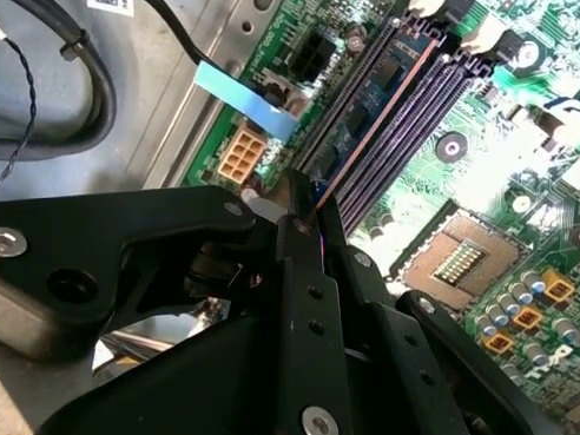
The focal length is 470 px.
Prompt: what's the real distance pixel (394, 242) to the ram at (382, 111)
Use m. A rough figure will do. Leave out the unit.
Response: 0.06

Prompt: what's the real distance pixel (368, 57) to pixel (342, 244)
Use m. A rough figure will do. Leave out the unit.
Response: 0.06

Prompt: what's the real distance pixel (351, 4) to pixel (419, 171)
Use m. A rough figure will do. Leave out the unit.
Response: 0.07

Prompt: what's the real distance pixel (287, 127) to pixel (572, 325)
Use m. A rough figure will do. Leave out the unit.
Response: 0.17

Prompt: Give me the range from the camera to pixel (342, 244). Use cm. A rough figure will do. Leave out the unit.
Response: 13

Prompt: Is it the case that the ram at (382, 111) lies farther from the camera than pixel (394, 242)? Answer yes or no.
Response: No.

